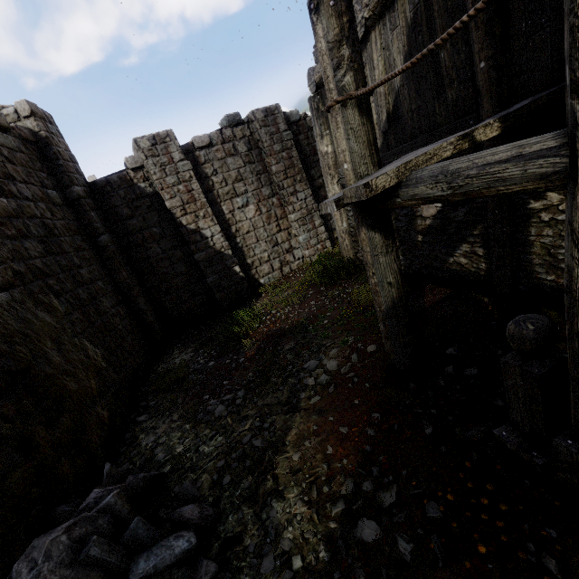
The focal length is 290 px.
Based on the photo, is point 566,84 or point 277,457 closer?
point 566,84

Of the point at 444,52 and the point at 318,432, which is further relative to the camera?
the point at 444,52

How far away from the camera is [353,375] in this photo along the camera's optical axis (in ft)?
14.8

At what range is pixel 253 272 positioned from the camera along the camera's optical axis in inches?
469

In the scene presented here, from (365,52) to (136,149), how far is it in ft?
24.6

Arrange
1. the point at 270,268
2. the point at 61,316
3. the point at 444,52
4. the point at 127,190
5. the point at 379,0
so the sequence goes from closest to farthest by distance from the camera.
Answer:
1. the point at 444,52
2. the point at 379,0
3. the point at 61,316
4. the point at 127,190
5. the point at 270,268

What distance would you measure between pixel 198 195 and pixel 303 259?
509cm

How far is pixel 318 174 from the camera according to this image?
12.8 m

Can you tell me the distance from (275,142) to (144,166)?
16.0 ft

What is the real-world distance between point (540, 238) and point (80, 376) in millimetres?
7561

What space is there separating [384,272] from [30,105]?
386 inches

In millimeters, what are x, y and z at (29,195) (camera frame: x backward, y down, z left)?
(-6344, -2052, 5699)

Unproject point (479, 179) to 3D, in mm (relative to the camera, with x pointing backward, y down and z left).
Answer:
(-1853, -703, -1213)

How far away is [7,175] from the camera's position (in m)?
5.93

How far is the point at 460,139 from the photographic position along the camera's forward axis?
259 centimetres

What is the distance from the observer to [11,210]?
5508 millimetres

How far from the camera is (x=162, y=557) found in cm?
276

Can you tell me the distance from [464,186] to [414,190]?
1.64ft

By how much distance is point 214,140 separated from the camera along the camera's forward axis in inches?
417

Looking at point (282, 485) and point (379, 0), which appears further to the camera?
point (379, 0)

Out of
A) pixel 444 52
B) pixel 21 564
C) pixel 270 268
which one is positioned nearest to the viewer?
pixel 21 564

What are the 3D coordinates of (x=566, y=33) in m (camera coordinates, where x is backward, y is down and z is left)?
(-1.26, -1.11, -1.20)

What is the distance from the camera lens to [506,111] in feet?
9.50
